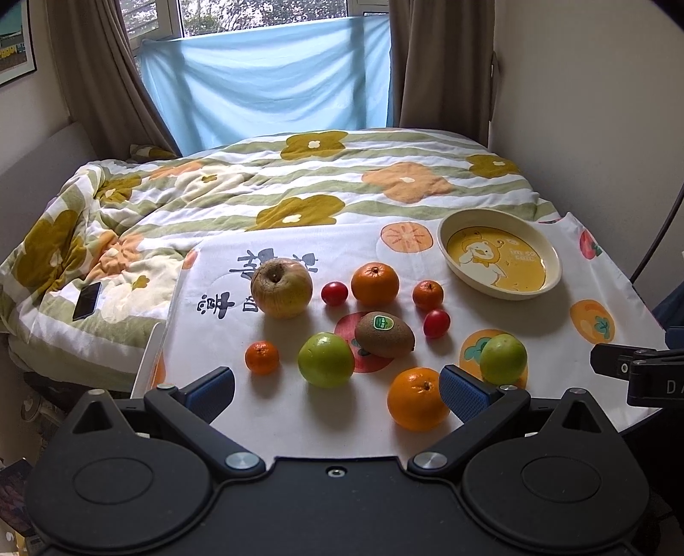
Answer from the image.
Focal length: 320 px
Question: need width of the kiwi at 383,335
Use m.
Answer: 0.046

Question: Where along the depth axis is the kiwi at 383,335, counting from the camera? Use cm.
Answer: 32.5

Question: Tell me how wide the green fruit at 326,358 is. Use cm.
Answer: 5.5

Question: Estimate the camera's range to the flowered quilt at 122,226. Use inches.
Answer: 36.4

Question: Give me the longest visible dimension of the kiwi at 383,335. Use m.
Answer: 0.066

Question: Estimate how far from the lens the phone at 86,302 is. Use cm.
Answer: 68.6

